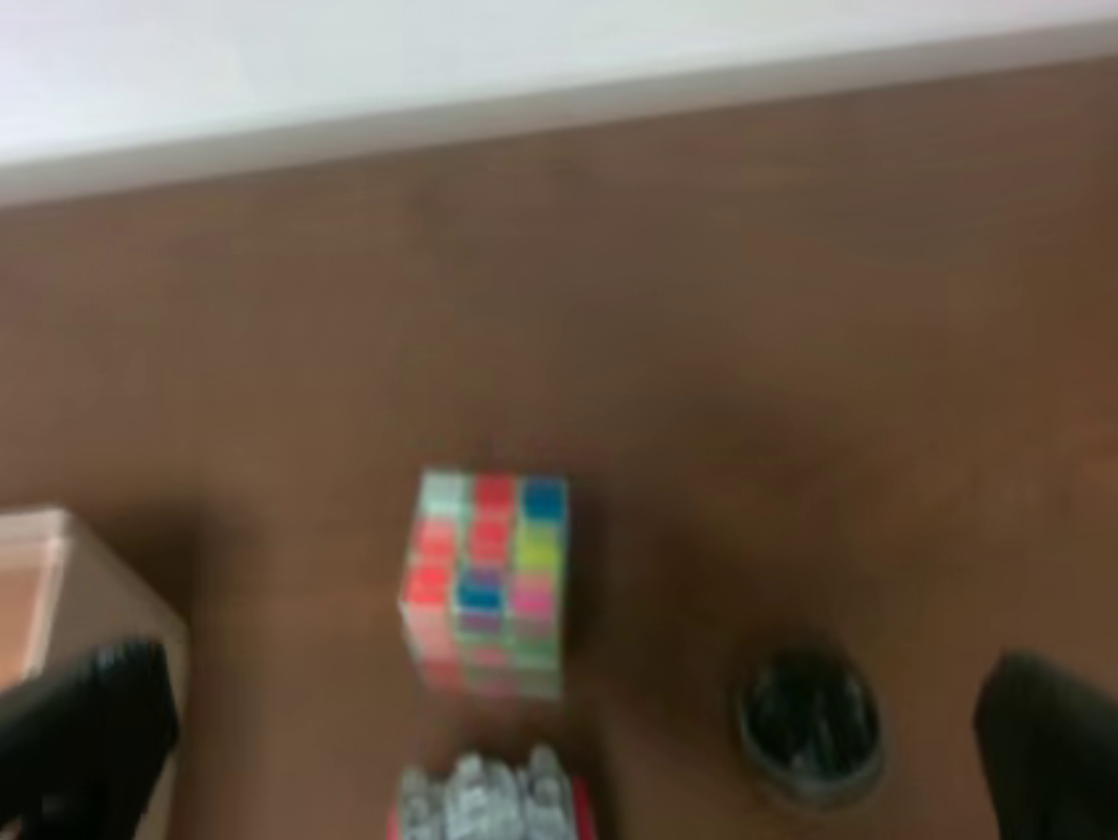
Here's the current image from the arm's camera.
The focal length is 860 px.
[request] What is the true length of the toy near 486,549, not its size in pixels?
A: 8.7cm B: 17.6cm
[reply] A
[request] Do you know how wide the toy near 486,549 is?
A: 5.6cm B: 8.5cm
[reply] A
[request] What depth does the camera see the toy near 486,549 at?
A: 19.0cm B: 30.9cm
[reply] B
